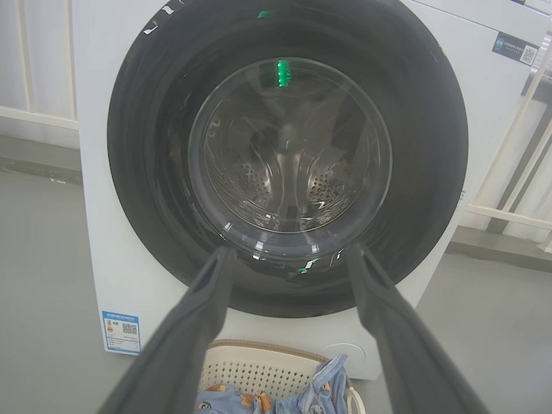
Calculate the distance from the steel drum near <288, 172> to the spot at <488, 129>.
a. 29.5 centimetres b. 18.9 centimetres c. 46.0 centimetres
a. 29.5 centimetres
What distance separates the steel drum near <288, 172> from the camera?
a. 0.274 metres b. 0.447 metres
b. 0.447 metres
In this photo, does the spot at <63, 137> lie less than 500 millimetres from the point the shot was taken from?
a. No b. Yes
a. No
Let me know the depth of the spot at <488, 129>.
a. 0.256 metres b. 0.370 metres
b. 0.370 metres
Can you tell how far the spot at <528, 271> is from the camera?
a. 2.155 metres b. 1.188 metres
b. 1.188 metres
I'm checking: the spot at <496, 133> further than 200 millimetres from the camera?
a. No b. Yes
b. Yes
